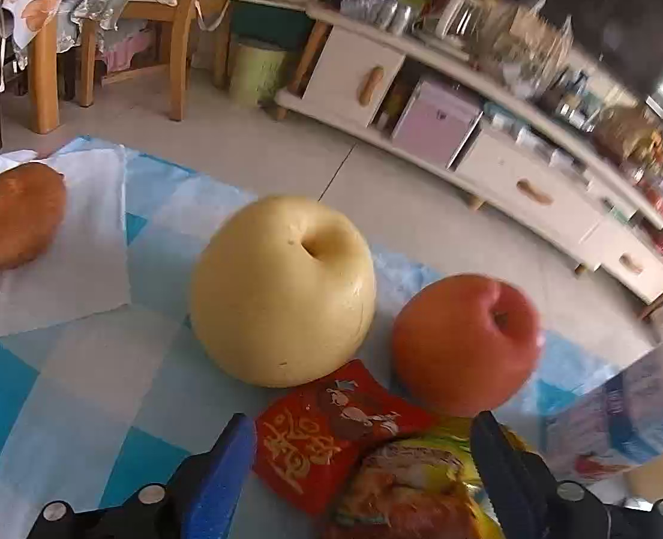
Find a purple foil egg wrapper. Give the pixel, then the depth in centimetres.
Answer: Not in frame
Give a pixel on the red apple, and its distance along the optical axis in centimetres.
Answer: (466, 341), 14 cm
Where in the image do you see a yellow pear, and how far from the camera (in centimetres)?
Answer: (283, 293), 12 cm
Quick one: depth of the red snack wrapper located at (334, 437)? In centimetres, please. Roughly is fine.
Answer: About 13 cm
